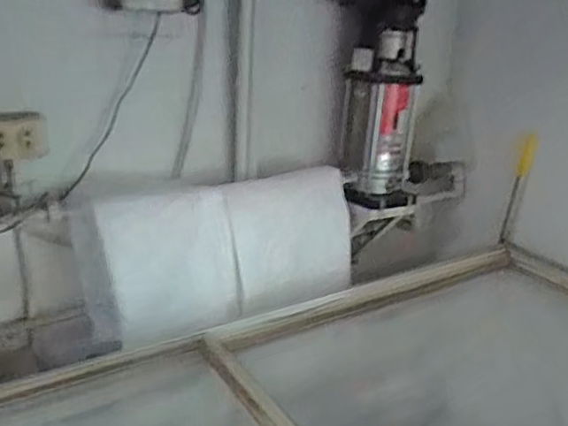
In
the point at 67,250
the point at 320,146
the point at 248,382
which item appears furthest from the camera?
the point at 320,146

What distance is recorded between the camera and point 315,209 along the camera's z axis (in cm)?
134.5

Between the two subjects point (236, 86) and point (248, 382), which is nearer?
point (248, 382)

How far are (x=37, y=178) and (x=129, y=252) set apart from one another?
22.7cm

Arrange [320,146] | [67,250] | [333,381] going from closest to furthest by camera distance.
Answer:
[67,250]
[333,381]
[320,146]

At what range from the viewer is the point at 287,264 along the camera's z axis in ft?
4.43

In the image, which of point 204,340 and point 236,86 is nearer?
point 204,340

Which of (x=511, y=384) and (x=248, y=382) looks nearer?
(x=248, y=382)

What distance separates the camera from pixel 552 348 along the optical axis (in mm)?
1397

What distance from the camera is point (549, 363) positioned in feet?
4.58

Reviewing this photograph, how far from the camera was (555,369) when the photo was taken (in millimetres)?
1385

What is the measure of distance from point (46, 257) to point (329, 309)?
0.59m

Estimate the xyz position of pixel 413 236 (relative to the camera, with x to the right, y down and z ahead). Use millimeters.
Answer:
(363, 66, 1666)

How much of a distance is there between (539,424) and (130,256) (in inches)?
38.94

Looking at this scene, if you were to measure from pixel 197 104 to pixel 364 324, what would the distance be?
0.61 meters

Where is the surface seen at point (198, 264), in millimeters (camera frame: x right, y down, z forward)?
(-183, 111, 1273)

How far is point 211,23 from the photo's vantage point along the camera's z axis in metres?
1.16

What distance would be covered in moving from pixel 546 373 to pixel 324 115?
82.3 cm

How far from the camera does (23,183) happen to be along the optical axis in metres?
1.16

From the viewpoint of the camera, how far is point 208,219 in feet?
4.11

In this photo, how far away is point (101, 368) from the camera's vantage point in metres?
1.04

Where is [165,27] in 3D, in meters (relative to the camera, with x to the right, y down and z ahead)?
(-0.218, -0.342, 1.098)

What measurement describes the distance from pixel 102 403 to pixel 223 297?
1.223 ft
